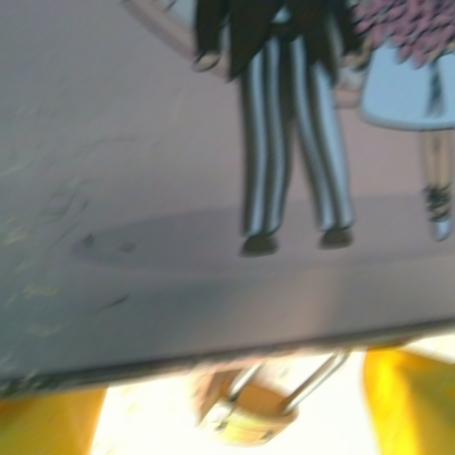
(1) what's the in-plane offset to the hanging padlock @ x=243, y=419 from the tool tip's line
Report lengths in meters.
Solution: 0.003 right / 0.041 down
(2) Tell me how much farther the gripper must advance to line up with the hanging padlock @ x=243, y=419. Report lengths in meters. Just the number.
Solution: 0.013
